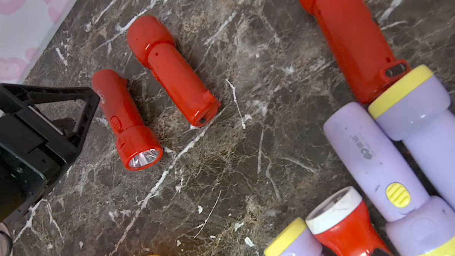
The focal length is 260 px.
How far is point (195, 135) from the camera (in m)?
0.276
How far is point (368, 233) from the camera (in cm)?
18.7
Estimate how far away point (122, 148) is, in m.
0.275
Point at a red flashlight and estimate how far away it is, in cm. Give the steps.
Position in the image: (150, 40)
Endpoints: (135, 20), (208, 122)
Span in the image = √((208 - 135)² + (122 - 20)²) = 125 px
True span ≈ 12.6 cm
Depth = focal length · true span / span in the image = 260 · 12.6 / 125 = 26.2 cm
